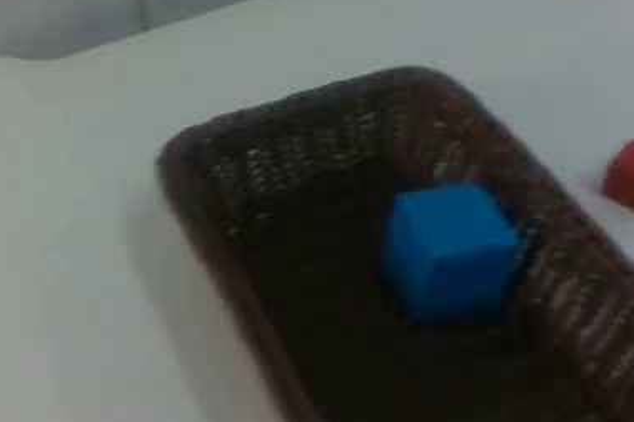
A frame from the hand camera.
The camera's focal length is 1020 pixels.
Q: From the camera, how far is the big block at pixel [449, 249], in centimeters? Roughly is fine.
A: 52 cm
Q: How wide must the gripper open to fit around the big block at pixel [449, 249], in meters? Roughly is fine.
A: 0.08 m
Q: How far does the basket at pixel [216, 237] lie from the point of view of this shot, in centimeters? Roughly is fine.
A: 53 cm
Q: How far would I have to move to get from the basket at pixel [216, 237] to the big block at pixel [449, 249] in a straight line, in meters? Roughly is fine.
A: 0.12 m
